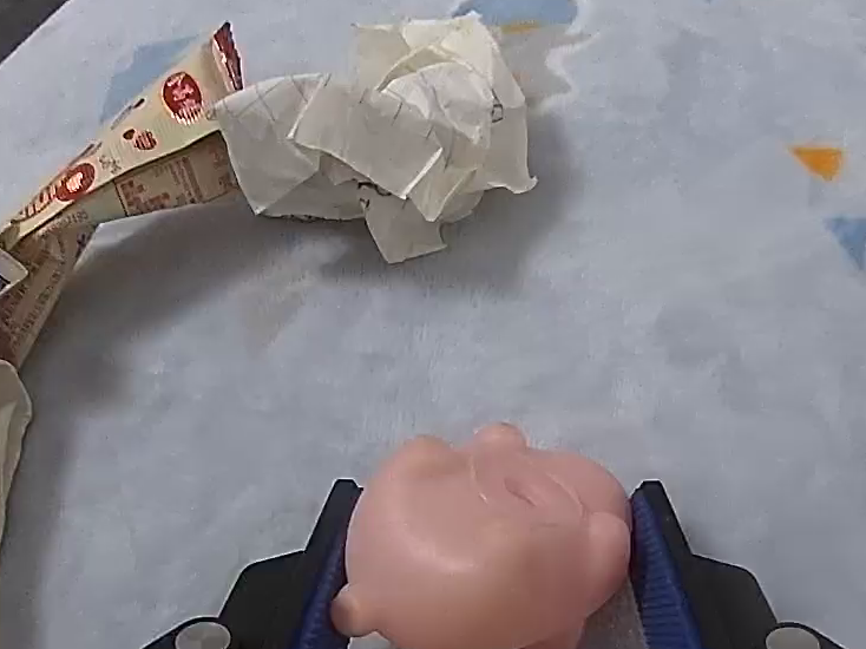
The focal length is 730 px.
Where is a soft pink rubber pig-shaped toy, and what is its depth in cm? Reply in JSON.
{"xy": [489, 548], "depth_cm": 9.4}
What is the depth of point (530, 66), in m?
0.220
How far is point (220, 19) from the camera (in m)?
0.270
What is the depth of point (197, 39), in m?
0.262
